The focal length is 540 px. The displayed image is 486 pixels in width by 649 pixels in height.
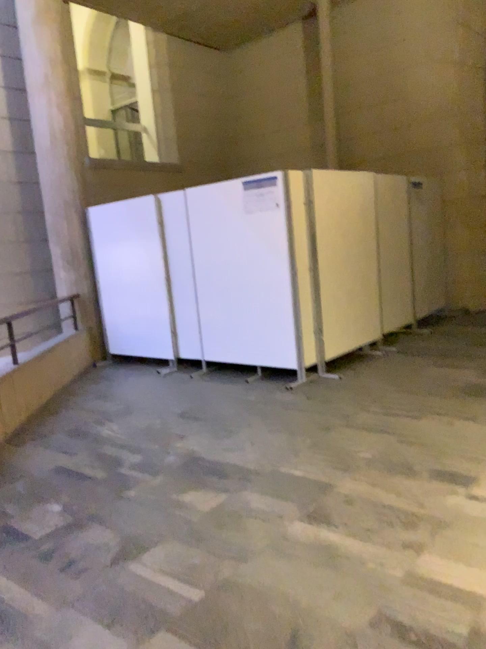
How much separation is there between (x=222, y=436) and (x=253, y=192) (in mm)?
2277

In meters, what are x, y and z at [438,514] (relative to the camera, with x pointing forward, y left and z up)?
(2.59, -0.94, -0.95)

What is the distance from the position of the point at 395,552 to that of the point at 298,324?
2793 mm

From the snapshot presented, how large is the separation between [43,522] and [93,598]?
86 centimetres

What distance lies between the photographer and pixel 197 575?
2.28m

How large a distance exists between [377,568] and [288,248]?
10.2 feet

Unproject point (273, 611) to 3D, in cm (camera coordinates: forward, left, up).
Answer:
(201, -12, -109)

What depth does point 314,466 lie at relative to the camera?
129 inches

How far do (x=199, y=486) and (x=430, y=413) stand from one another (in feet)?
6.19

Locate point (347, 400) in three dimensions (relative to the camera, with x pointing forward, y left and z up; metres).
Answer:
(4.52, -0.88, -0.69)

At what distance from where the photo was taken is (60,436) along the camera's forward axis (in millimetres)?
4254

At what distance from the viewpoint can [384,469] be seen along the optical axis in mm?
3146

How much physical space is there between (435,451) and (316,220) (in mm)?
2395

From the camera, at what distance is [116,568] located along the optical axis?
94.3 inches

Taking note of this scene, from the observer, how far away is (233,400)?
189 inches

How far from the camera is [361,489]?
9.55ft

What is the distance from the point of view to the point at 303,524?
2604mm

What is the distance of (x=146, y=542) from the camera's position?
102 inches
